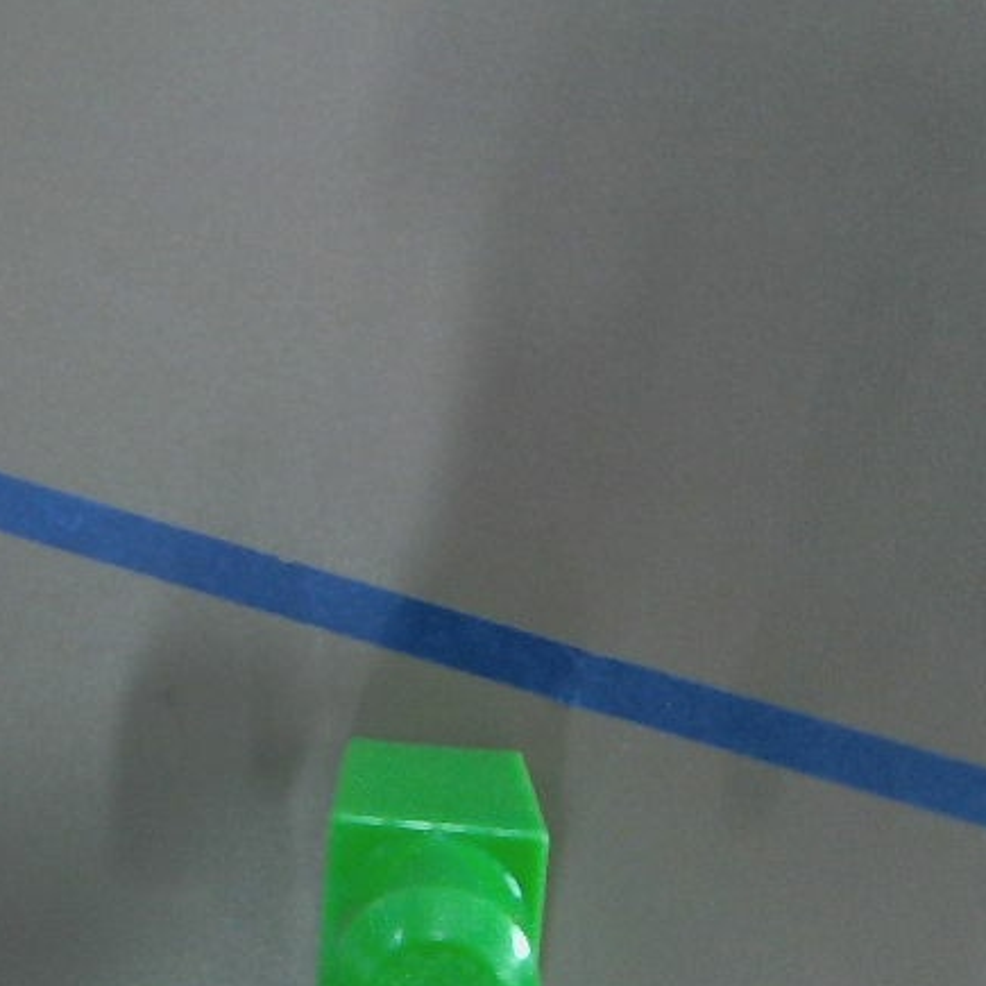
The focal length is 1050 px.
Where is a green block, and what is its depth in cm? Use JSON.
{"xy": [438, 835], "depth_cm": 14.9}
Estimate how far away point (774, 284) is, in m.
0.180
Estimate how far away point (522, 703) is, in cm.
18.5
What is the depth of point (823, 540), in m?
0.181
